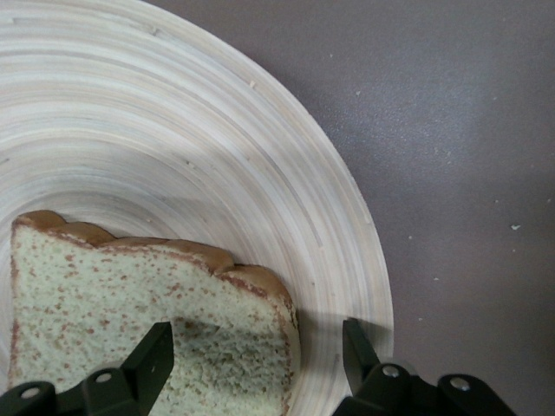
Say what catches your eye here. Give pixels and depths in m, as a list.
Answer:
- bread [130,321]: 0.158 m
- plate [218,130]: 0.143 m

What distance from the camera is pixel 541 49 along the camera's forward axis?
16.2 centimetres

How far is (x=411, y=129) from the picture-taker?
6.70 inches

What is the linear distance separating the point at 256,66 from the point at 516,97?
133 millimetres

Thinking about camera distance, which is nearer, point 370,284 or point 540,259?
point 370,284

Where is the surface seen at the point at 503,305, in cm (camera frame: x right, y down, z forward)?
(12.2, 5.2, 18.1)

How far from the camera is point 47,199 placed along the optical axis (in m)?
0.169

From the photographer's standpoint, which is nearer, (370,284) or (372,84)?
(370,284)

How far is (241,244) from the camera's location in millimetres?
162

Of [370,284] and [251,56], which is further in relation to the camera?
[251,56]

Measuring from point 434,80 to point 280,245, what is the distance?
112 mm

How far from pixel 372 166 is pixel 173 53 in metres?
0.107

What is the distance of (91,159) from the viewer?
16.0 cm

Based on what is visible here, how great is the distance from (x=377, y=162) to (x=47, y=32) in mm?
157

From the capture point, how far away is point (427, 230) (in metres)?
0.177

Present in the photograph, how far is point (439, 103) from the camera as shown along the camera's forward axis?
6.60 inches

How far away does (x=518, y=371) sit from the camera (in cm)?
18.6

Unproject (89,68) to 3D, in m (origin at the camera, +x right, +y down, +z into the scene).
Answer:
(-0.080, -0.059, 0.140)
